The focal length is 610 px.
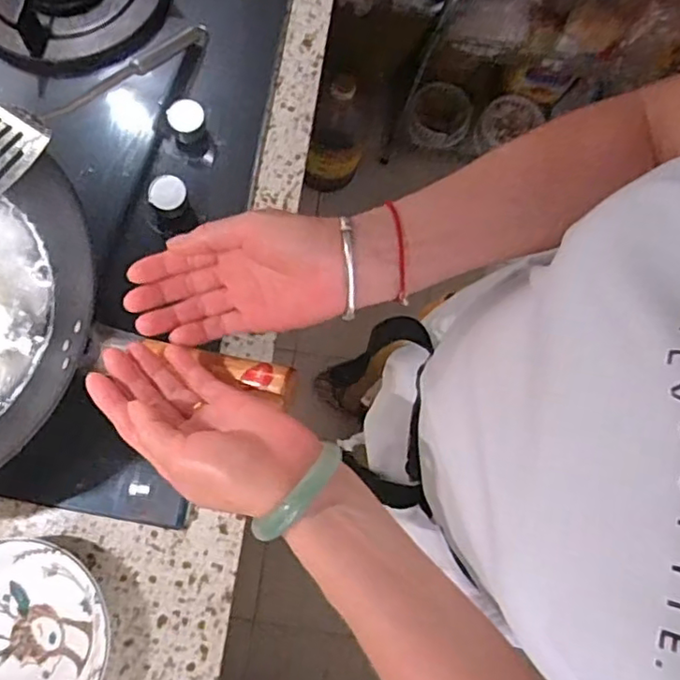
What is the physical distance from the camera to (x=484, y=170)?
0.395m

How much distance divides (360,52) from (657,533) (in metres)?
1.071

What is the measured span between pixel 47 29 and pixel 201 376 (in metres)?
0.500

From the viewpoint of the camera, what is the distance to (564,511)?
264mm

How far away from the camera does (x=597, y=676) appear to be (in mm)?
232

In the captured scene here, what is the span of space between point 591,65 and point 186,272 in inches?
41.78

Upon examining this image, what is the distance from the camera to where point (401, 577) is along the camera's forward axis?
0.338 meters

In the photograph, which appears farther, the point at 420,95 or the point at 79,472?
the point at 420,95

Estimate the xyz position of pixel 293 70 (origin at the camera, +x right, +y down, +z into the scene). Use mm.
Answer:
(-58, -314, 708)

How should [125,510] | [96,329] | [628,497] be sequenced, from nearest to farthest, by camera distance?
[628,497], [96,329], [125,510]

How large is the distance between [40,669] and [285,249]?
0.460 meters

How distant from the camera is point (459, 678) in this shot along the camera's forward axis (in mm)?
335

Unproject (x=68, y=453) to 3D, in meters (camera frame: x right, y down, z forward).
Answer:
(-0.278, 0.115, 0.593)

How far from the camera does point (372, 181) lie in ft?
4.911

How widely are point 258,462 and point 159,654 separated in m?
0.352

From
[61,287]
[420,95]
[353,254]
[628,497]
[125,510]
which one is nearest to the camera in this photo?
[628,497]

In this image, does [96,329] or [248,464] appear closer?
[248,464]

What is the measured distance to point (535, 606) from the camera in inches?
10.25

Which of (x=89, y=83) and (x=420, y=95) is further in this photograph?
(x=420, y=95)

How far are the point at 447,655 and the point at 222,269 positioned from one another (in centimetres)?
27.0

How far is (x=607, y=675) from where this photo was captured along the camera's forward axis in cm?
22.9

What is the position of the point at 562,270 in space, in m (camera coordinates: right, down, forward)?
(0.109, -0.035, 0.323)

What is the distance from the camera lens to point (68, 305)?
1.651 feet
